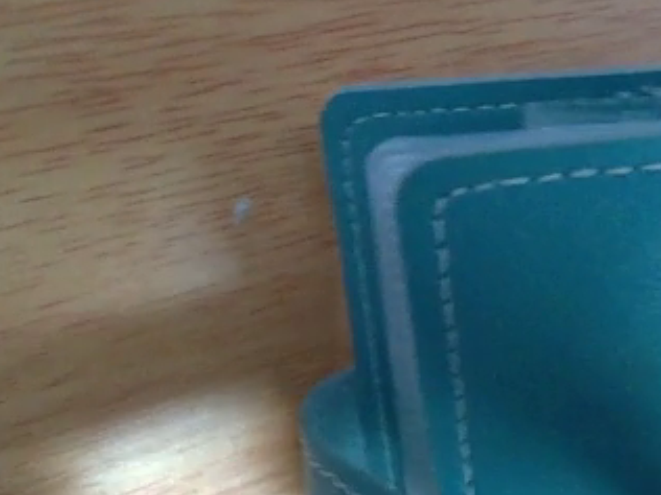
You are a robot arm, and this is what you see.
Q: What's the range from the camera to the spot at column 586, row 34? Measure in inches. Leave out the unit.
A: 4.9
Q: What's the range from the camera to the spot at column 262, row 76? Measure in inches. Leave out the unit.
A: 4.1
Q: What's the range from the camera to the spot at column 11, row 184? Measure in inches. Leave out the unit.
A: 3.8
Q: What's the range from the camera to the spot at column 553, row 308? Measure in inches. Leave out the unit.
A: 3.0
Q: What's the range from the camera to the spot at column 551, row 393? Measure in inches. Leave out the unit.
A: 3.2
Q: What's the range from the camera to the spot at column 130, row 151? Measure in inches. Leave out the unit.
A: 4.0
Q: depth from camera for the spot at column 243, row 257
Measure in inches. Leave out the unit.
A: 4.3
